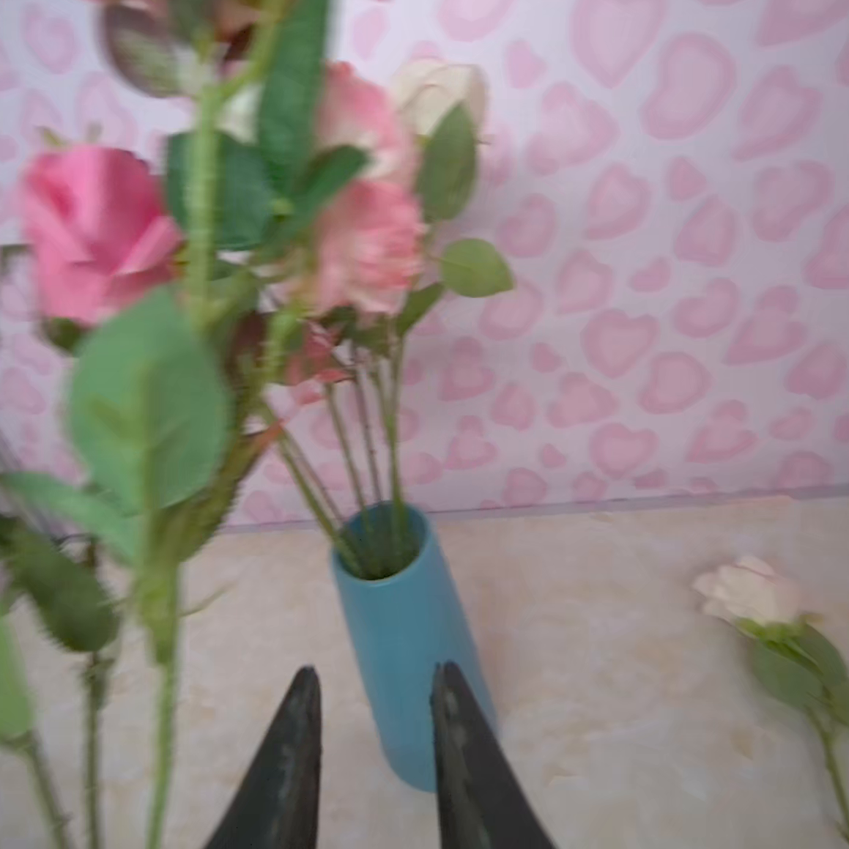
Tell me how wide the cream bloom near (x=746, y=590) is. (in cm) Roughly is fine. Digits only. 5
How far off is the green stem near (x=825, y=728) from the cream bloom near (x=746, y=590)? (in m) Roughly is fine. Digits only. 0.10
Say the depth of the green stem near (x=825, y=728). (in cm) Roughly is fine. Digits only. 36
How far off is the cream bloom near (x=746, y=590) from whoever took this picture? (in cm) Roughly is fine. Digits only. 42
